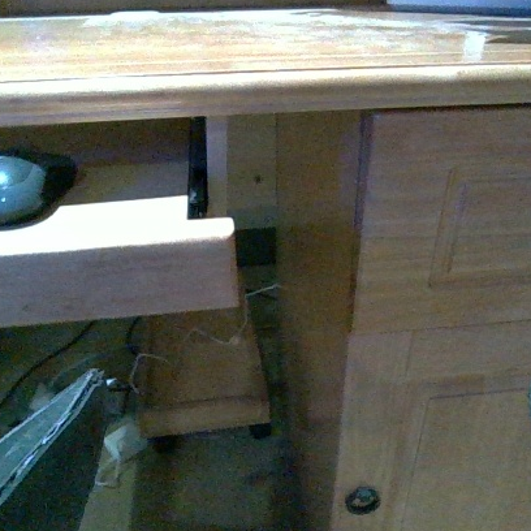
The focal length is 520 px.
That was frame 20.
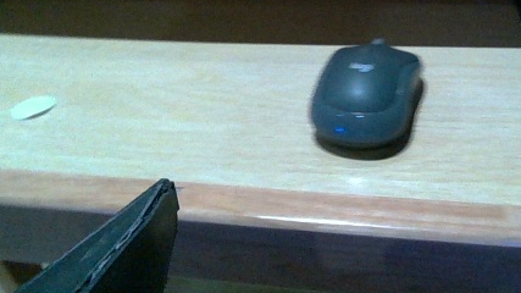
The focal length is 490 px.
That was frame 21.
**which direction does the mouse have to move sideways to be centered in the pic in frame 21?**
Left.

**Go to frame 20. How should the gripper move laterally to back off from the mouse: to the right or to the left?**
Right.

